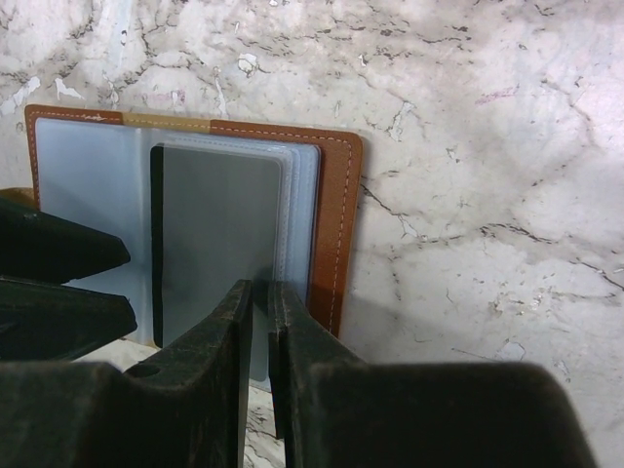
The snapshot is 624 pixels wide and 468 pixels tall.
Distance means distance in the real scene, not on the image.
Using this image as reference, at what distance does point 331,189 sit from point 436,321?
5.5 centimetres

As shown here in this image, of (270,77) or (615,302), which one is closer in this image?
(615,302)

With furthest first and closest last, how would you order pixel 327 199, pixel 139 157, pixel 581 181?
pixel 139 157 → pixel 327 199 → pixel 581 181

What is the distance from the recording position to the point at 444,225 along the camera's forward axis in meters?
0.135

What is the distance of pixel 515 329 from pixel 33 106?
0.217 metres

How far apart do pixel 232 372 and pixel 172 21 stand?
138mm

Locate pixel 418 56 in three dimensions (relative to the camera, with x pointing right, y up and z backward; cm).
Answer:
(3.2, 5.3, -12.9)

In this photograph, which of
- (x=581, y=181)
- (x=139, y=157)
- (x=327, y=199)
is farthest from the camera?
(x=139, y=157)

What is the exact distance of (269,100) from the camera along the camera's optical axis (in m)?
0.150

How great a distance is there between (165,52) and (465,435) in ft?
0.563

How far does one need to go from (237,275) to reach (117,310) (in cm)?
4.3

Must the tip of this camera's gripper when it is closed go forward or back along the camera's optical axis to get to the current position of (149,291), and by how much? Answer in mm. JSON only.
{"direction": "forward", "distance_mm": 28}

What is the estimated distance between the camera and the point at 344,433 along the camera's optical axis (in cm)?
3.1

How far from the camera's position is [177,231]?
0.162 meters

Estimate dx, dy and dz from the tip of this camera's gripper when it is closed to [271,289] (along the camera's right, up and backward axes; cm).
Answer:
(0.5, 0.2, 1.6)

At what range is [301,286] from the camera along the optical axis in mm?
149

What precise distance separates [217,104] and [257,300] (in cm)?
7.5

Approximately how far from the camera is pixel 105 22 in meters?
0.171

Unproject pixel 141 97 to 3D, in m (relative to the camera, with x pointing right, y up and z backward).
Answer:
(-0.071, 0.057, -0.171)

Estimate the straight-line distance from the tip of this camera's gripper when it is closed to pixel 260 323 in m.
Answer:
0.017

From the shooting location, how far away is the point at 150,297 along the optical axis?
176 mm

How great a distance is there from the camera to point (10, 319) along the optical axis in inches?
4.63

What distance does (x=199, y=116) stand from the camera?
162mm

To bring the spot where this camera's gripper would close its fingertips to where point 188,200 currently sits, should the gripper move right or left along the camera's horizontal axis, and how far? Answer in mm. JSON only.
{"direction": "left", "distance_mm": 29}

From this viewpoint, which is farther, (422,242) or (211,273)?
(211,273)

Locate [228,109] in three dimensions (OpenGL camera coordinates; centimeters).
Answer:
(-3.1, 4.6, -15.6)
